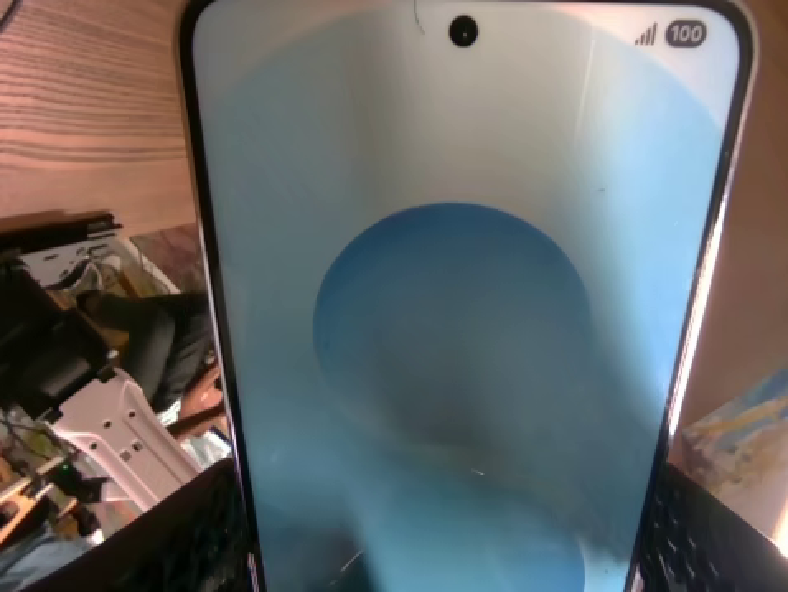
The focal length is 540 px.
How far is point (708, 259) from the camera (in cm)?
7.4
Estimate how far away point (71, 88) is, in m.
0.386
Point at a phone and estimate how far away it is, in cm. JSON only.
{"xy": [465, 154], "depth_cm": 6.9}
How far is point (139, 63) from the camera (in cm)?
41.7
